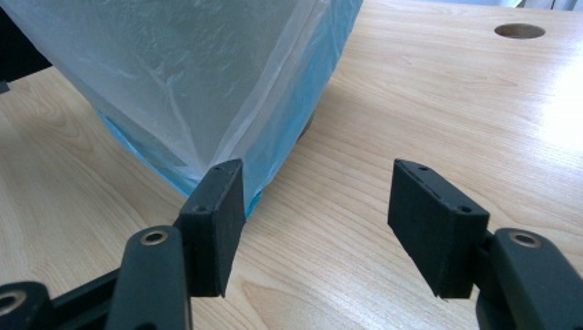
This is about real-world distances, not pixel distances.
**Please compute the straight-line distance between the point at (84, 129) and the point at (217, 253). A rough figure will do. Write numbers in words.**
three hundred sixteen millimetres

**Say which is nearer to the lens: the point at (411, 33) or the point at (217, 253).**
the point at (217, 253)

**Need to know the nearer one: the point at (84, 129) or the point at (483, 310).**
the point at (483, 310)

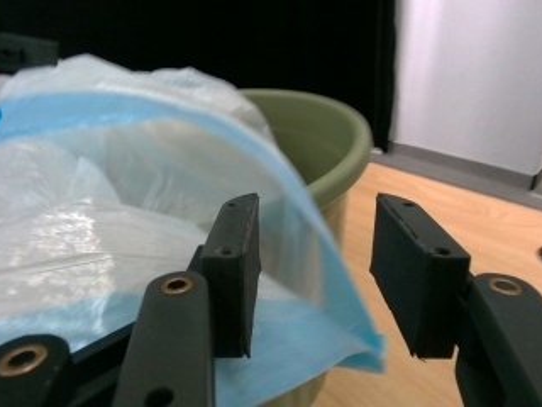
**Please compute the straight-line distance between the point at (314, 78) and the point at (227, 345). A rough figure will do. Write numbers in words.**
one thousand six hundred sixty-two millimetres

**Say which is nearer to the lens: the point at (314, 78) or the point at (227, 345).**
the point at (227, 345)

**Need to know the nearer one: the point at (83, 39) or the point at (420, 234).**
the point at (420, 234)

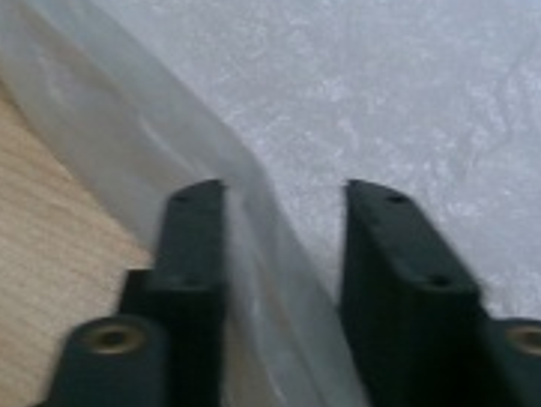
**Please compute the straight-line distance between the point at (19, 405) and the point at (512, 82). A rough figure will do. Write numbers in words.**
one hundred eighteen millimetres

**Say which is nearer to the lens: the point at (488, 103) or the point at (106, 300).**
the point at (106, 300)

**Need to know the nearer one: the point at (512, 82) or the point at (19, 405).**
the point at (19, 405)

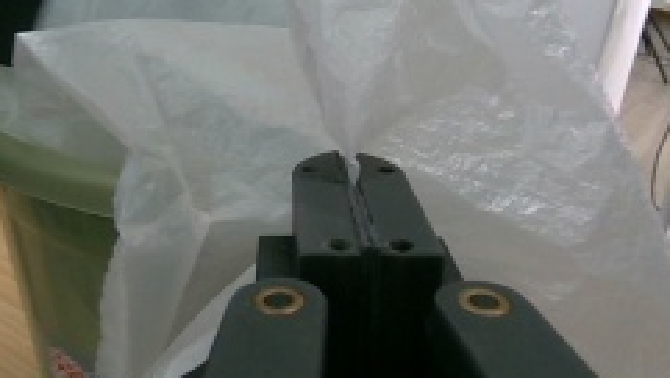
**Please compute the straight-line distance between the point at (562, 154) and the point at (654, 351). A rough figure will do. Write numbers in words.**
forty-two millimetres

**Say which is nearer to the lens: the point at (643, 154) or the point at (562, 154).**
the point at (562, 154)

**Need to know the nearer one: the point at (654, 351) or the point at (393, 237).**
the point at (393, 237)

